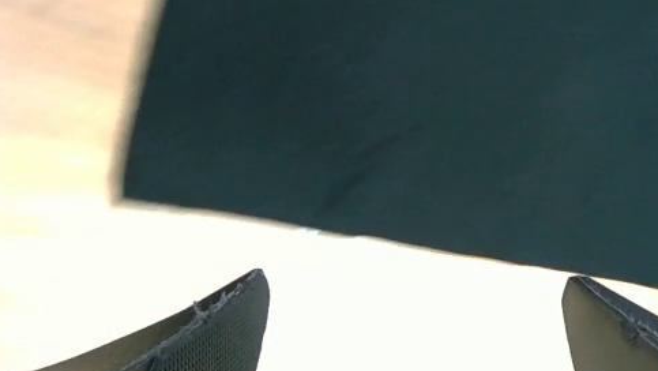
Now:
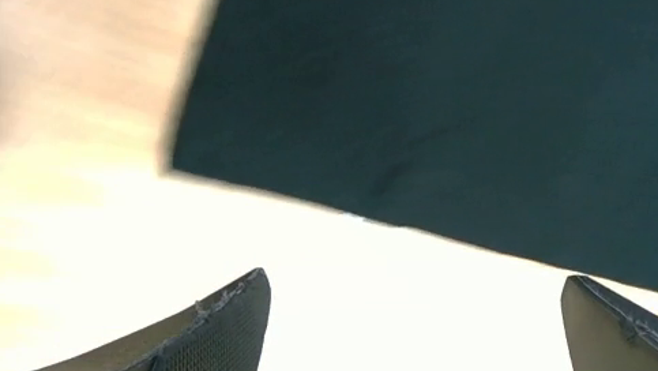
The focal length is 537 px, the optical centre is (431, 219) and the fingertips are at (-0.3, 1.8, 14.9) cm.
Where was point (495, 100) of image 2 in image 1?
[441, 108]
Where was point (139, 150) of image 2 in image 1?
[90, 183]
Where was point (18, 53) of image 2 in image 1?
out of view
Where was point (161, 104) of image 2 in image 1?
[108, 138]
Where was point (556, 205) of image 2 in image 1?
[512, 204]
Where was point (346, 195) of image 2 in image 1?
[300, 210]
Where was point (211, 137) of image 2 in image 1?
[162, 164]
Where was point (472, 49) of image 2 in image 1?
[414, 61]
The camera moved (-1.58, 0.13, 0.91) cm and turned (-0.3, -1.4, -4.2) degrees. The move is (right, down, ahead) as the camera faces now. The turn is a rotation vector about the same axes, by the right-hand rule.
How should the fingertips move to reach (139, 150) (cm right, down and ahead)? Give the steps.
In image 1: (90, 183)
Lens distortion: small, but the point shifts too little to triangulate reliably
Estimated depth ≈ 19.5 cm
Right of the camera = (x - centre x) * depth / focal length = (139 - 431) * 19.5 / 537 = -10.6 cm
Down from the camera = (y - centre y) * depth / focal length = (150 - 219) * 19.5 / 537 = -2.5 cm
From the fingertips = (right, down, depth) - fingertips = (-10.6, -2.5, 19.5) - (-0.3, 1.8, 14.9) = (-10.3, -4.3, 4.6) cm
Between the fingers? no
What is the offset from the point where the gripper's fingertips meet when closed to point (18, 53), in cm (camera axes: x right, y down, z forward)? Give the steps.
In image 1: out of view, so can't triangulate
Estimated depth ≈ 17.0 cm
Right of the camera ≈ -13.3 cm
Down from the camera ≈ -5.3 cm
From the fingertips = (right, down, depth) - fingertips = (-13.3, -5.3, 17.0) - (-0.3, 1.8, 14.9) = (-13.0, -7.1, 2.1) cm
Between the fingers? no
